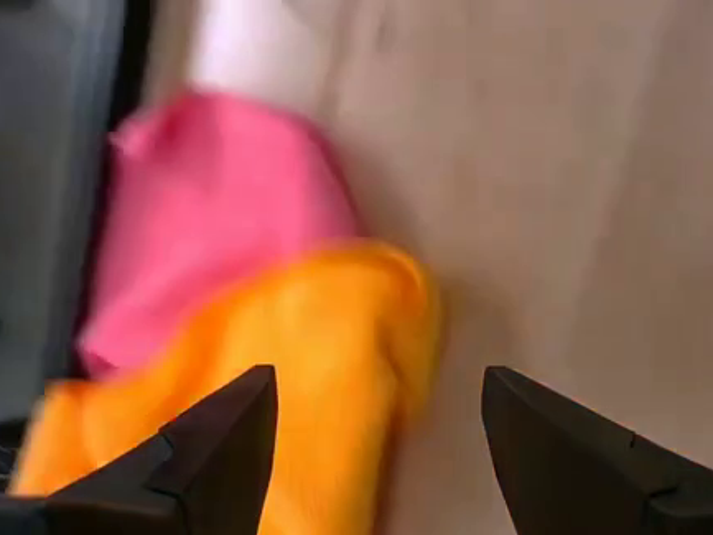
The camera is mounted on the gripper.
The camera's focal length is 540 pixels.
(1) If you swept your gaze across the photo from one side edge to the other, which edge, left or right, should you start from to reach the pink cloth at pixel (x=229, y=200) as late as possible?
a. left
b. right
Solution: b
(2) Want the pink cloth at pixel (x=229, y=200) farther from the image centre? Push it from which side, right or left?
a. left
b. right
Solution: b
